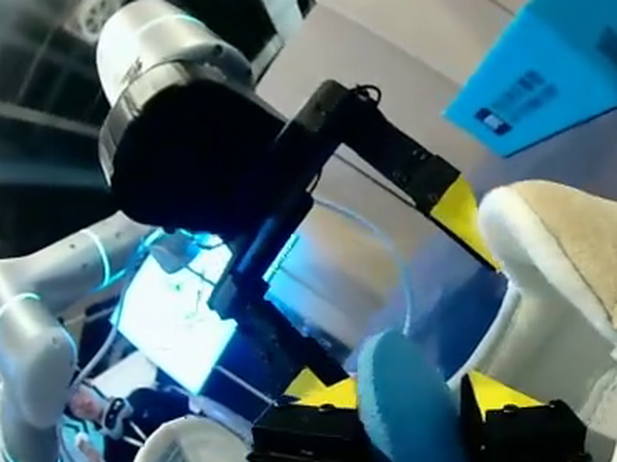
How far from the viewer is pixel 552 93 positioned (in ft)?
0.993

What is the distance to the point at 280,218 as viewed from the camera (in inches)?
6.78

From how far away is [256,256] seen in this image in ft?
0.589

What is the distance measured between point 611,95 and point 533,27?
4.17 inches

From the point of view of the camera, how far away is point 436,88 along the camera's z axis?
1606mm

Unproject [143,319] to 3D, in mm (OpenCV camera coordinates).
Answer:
(-928, 448, 1723)

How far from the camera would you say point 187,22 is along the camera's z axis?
217 millimetres

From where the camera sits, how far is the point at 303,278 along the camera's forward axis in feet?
6.407

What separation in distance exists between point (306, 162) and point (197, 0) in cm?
531.8

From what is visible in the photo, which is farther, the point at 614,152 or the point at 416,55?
the point at 416,55

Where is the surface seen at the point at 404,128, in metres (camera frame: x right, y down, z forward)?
(0.476, -0.534, 1.710)

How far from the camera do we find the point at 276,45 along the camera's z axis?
18.133ft

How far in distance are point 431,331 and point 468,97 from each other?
349 millimetres

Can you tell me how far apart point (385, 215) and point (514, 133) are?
55.31 inches

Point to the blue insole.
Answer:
(414, 461)

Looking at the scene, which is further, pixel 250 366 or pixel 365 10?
pixel 250 366

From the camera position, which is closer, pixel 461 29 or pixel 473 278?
pixel 473 278

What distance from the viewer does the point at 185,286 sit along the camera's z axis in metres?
1.794
